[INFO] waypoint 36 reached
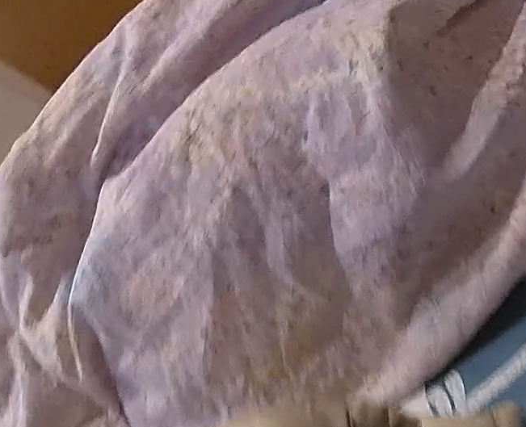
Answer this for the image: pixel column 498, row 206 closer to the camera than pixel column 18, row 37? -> yes
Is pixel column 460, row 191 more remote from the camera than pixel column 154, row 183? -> no
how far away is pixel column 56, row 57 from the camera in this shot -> 39.4 cm
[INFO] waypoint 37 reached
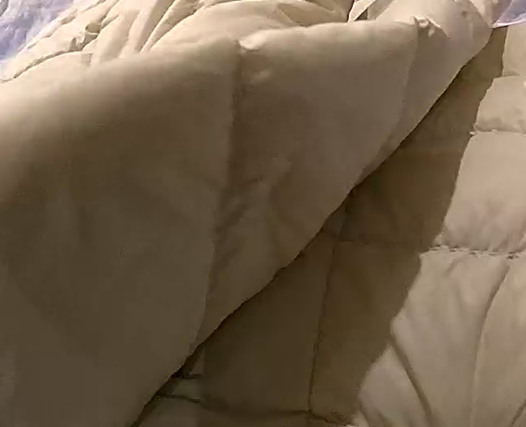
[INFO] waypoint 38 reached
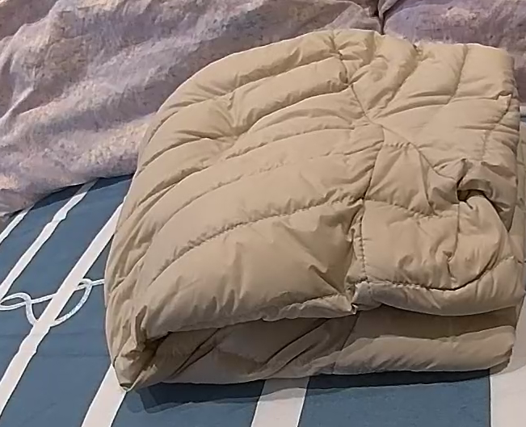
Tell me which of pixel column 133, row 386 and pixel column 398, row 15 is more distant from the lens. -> pixel column 398, row 15
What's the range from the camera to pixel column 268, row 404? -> 26.8 cm
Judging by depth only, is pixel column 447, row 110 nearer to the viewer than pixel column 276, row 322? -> no
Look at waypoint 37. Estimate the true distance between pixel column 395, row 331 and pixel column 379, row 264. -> 1.9 cm
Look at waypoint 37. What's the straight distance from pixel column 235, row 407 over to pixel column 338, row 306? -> 3.8 cm
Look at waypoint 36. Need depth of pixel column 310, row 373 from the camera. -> 29.6 cm
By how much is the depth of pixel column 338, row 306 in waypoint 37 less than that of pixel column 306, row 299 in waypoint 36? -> 14.8 cm
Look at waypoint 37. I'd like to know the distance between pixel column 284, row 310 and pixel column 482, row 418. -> 5.8 cm
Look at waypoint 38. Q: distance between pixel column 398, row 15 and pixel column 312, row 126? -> 26.3 cm
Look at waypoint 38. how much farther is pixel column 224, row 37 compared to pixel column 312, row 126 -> 20.9 cm
